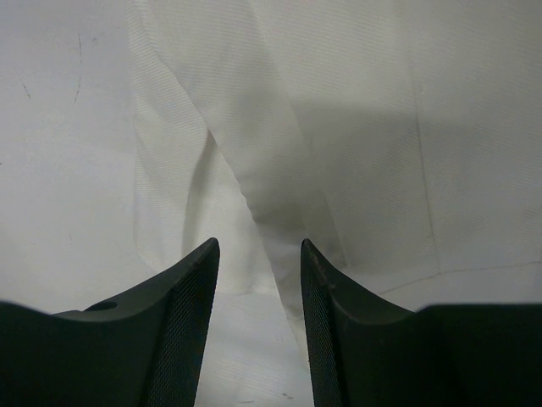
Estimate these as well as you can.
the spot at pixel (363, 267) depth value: 163 mm
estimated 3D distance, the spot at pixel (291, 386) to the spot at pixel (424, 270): 148 mm
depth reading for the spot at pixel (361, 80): 126 mm
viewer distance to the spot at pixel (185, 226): 190 mm
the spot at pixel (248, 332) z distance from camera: 229 mm
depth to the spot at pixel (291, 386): 247 mm
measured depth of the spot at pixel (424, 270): 159 mm
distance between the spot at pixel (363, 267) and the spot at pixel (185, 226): 99 mm
